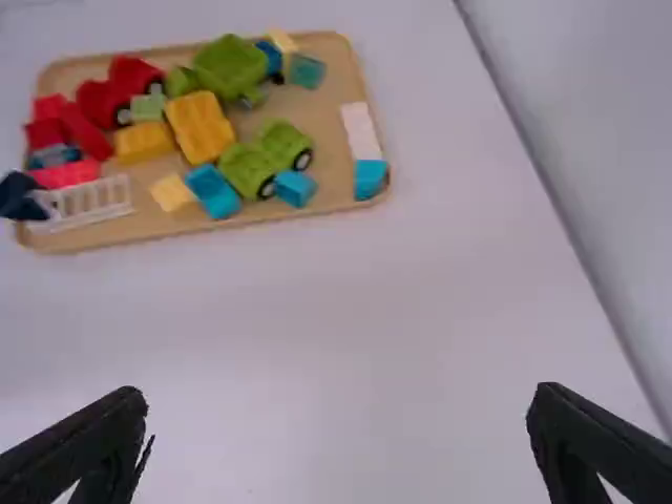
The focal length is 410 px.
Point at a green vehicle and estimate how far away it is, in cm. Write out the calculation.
Position in the image: (250, 165)
Opposite edges: (233, 185), (301, 132)
Apparent span = √((301 − 233)² + (185 − 132)²) = 86 px
Actual span ≈ 9.3 cm
Distance = focal length × actual span / apparent span = 410 × 9.3 / 86 = 44.3 cm
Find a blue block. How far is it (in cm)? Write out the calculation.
Position in the image: (295, 188)
Opposite edges: (276, 177), (310, 196)
Apparent span = √((310 − 276)² + (196 − 177)²) = 39 px
Actual span ≈ 3.8 cm
Distance = focal length × actual span / apparent span = 410 × 3.8 / 39 = 39.9 cm
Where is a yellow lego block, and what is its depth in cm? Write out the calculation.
Position in the image: (204, 133)
Opposite edges: (175, 138), (222, 114)
Apparent span = √((222 − 175)² + (138 − 114)²) = 53 px
Actual span ≈ 5.5 cm
Distance = focal length × actual span / apparent span = 410 × 5.5 / 53 = 42.5 cm
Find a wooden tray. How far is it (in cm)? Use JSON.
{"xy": [313, 110], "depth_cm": 48.2}
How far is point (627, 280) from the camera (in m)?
0.388
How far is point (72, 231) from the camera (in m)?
0.403
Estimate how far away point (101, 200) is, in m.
0.411
